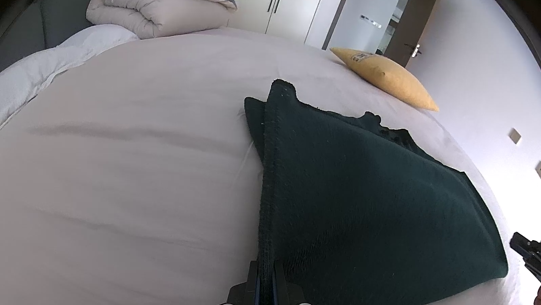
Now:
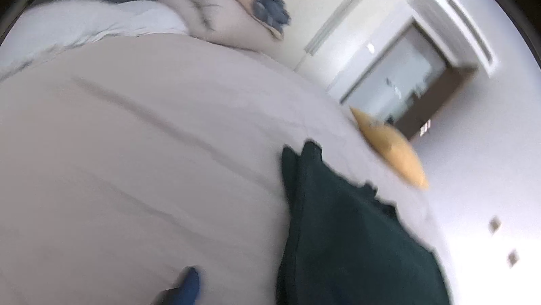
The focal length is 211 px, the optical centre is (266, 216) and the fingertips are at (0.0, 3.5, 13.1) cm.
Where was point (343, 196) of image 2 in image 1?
[337, 134]
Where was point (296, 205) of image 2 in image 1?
[266, 163]
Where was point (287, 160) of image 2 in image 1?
[252, 112]
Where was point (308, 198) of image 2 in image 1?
[283, 150]
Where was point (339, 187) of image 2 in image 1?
[330, 124]
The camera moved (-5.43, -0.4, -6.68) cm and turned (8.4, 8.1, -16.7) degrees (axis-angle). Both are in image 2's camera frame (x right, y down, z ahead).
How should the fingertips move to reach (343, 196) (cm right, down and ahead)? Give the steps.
Match in image 1: (337, 134)
Lens distortion: small
Corrected for the turn = (337, 134) rotated by (-8.4, -8.1, 16.7) degrees = (318, 188)
Parallax in x = 318 - 343 = -25 px
Pixels from centre = 318 - 266 = 52 px
Depth = (focal length · move right - pixels from centre · move ahead) / parallax = (211 · (-5.43) - 52 · (-6.68)) / (-25) = (-1145.73 - (-347.36)) / (-25) = -798.37 / (-25) = 31.9 cm
Right of the camera ≈ 12.2 cm
Down from the camera ≈ -3.2 cm
From the fingertips = (right, down, depth) - fingertips = (12.2, -3.2, 31.9) - (0.0, 3.5, 13.1) = (12.2, -6.7, 18.8) cm
Between the fingers? no
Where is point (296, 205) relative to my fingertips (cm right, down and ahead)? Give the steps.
Match in image 1: (266, 163)
Lens distortion: small
Corrected for the turn = (266, 163) rotated by (-8.4, -8.1, 16.7) degrees = (247, 192)
Parallax in x = 247 - 296 = -49 px
Pixels from centre = 247 - 266 = -19 px
Depth = (focal length · move right - pixels from centre · move ahead) / parallax = (211 · (-5.43) - (-19) · (-6.68)) / (-49) = (-1145.73 - 126.92) / (-49) = -1272.65 / (-49) = 26.0 cm
Right of the camera = (x - centre x) · depth / focal length = (296 - 266) · 26.0 / 211 = 3.7 cm
Down from the camera = (y - centre y) · depth / focal length = (205 - 216) · 26.0 / 211 = -1.4 cm
From the fingertips = (right, down, depth) - fingertips = (3.7, -1.4, 26.0) - (0.0, 3.5, 13.1) = (3.7, -4.9, 12.9) cm
Between the fingers? no
